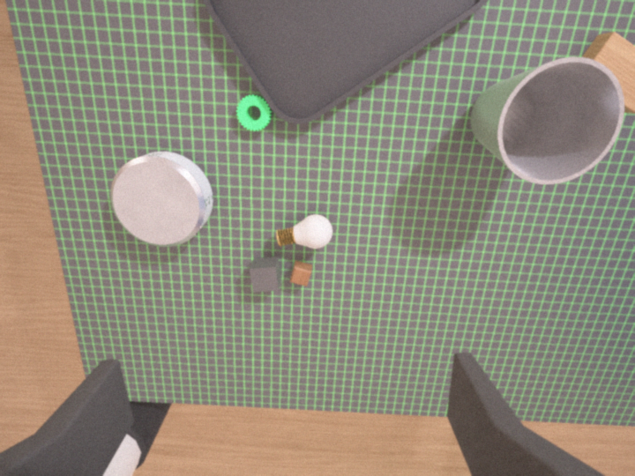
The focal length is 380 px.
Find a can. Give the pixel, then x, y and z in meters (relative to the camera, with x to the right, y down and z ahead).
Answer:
(161,198), at (-0.138, -0.035, 0.339)

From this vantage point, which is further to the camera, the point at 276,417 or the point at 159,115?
the point at 276,417

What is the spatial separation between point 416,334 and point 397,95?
25.6cm

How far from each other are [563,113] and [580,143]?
0.114 ft

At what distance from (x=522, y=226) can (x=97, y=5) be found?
0.432 metres

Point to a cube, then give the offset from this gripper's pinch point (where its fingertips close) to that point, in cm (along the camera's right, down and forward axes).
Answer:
(265, 274), offset (-4.2, -0.8, 26.5)

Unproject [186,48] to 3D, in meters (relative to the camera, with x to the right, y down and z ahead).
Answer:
(-0.112, -0.162, 0.326)

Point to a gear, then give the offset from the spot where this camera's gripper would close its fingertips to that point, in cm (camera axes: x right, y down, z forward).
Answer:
(245, 115), offset (-5.5, -15.1, 22.5)

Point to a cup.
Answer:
[551,119]

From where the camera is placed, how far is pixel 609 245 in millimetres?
388

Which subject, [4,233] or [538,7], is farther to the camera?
[4,233]

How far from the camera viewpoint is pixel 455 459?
1.412m

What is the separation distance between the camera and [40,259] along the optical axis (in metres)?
1.131

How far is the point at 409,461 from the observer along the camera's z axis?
1.418 metres

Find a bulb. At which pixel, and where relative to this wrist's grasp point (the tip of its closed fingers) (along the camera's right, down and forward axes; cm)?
(307, 233), offset (-0.1, -4.8, 24.3)

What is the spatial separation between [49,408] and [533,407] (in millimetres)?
1543

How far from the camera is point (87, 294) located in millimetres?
416

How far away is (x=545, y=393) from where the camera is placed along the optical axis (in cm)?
45.8

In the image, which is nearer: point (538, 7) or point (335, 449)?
point (538, 7)

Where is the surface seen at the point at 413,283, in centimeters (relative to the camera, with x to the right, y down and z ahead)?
(10.2, 4.8, 40.6)

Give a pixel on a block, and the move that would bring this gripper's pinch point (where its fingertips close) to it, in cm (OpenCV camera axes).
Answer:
[301, 273], offset (-0.8, -0.8, 27.3)

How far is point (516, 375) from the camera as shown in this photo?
44.9cm

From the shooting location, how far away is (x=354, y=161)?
1.180ft
